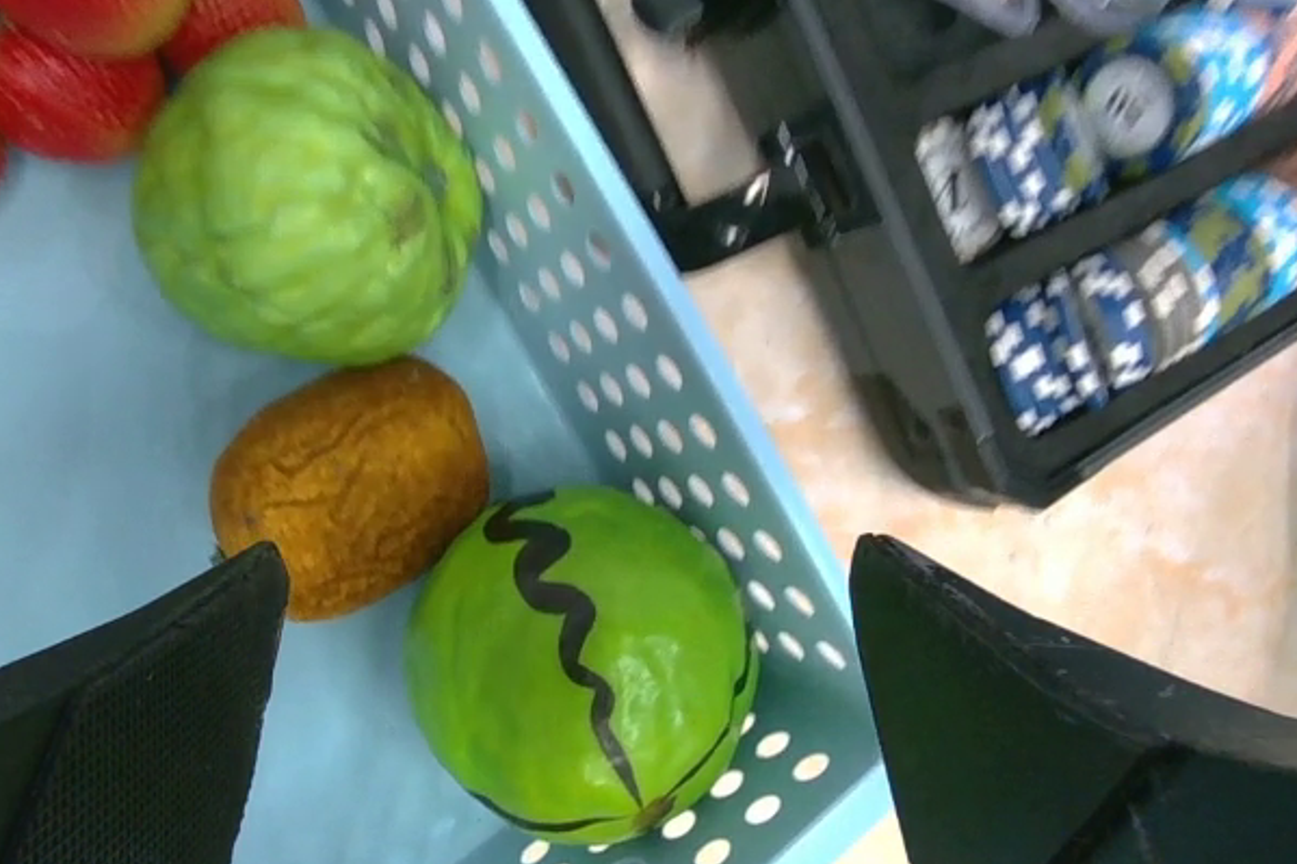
How far away from the viewer does the bumpy green fruit seen at (306, 198) sit? Round it.
=> 18 centimetres
Can I get the width of the bumpy green fruit seen at (306, 198)? Round it.
=> 7 centimetres
